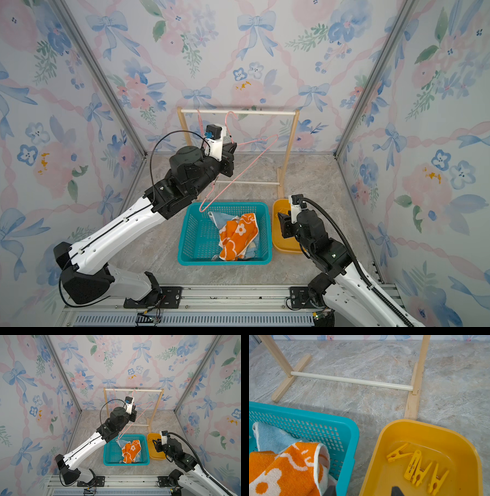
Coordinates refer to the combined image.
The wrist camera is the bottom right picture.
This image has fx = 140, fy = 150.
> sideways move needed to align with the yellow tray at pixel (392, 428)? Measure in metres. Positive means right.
0.05
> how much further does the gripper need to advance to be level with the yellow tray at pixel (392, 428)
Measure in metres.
0.18
